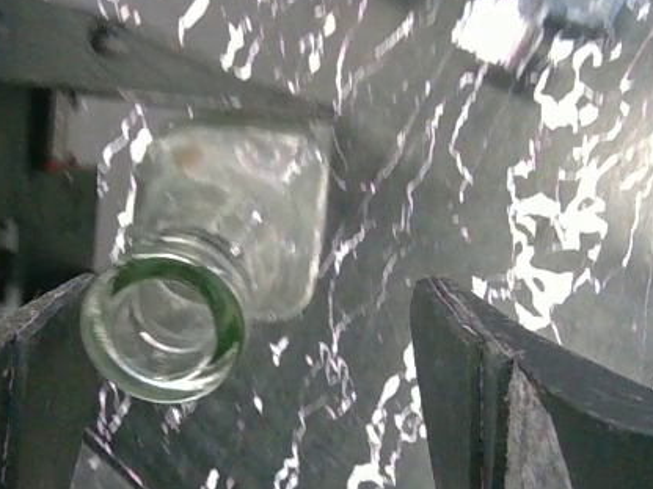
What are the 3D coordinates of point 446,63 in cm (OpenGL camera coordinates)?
(6.1, 9.3, -34.7)

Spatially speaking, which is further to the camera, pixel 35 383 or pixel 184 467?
pixel 184 467

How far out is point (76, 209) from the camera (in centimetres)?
22.0

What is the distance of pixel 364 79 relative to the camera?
14.41 inches

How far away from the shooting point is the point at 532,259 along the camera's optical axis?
329 millimetres

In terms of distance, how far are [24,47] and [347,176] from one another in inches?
9.32

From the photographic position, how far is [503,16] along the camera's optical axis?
0.281 meters

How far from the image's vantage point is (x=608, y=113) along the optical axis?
1.029ft

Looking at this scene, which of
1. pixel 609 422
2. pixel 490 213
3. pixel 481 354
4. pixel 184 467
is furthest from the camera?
pixel 184 467

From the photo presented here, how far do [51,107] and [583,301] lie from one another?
244 millimetres

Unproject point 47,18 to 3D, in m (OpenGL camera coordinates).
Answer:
(-0.065, 0.052, -0.152)

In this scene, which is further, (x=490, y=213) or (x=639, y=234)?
(x=490, y=213)

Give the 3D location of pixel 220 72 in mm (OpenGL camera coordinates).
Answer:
(-30, 49, -191)

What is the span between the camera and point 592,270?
317 mm

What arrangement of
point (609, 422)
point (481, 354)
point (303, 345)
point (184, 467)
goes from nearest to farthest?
point (609, 422) → point (481, 354) → point (303, 345) → point (184, 467)

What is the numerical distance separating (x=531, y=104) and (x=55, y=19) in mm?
239

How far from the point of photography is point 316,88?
0.379 m

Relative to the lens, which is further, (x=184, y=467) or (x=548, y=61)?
(x=184, y=467)

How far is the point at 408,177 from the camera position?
1.168 ft

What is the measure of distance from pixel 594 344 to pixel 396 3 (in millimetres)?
197

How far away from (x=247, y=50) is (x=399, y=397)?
216 mm

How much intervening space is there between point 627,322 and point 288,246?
0.192 meters

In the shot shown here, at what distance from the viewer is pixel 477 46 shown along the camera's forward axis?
0.285 m
